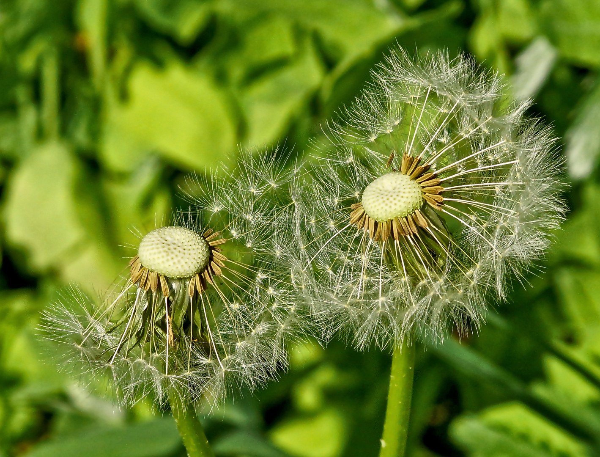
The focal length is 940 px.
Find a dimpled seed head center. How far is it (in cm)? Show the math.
Position in the image: (174, 252)
Edge pixels: (137, 249), (209, 254)
Apparent size = sqrt((209 - 137)^2 + (254 - 249)^2) = 72 px
True size ≈ 1.0 cm
Distance from the camera = focal length * true size / apparent size = 940 * 1.0 / 72 = 13.1 cm
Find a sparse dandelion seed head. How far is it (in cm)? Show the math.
Position in the image: (195, 296)
Edge pixels: (112, 378), (297, 192)
Apparent size = sqrt((297 - 112)^2 + (378 - 192)^2) = 262 px
True size ≈ 4.0 cm
Distance from the camera = focal length * true size / apparent size = 940 * 4.0 / 262 = 14.4 cm
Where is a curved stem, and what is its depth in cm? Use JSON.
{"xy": [190, 429], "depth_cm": 13.4}
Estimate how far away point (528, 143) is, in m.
0.15
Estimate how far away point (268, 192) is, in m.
0.15
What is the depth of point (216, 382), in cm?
13.8
